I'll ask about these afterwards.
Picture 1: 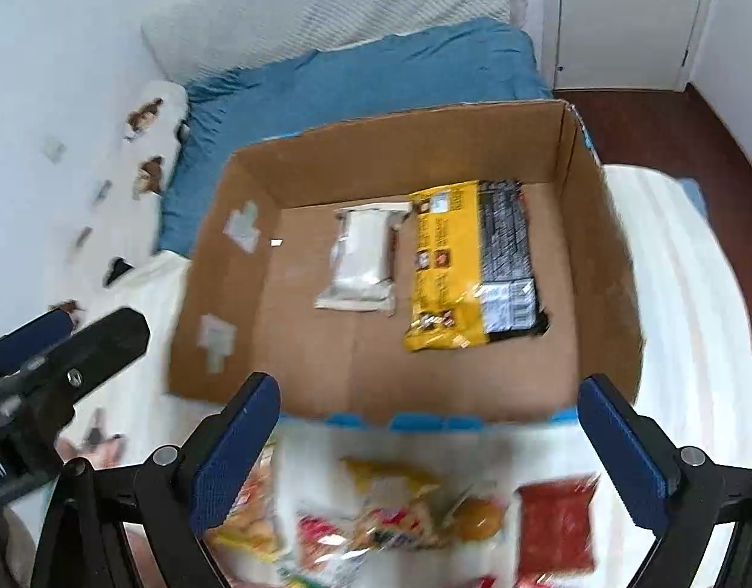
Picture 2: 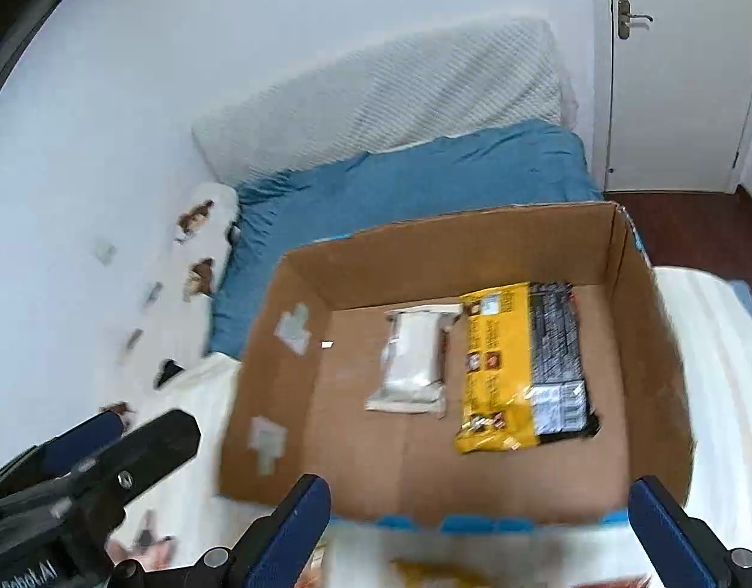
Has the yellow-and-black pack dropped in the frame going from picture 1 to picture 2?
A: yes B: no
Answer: A: yes
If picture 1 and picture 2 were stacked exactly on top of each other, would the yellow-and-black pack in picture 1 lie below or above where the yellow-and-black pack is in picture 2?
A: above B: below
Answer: A: above
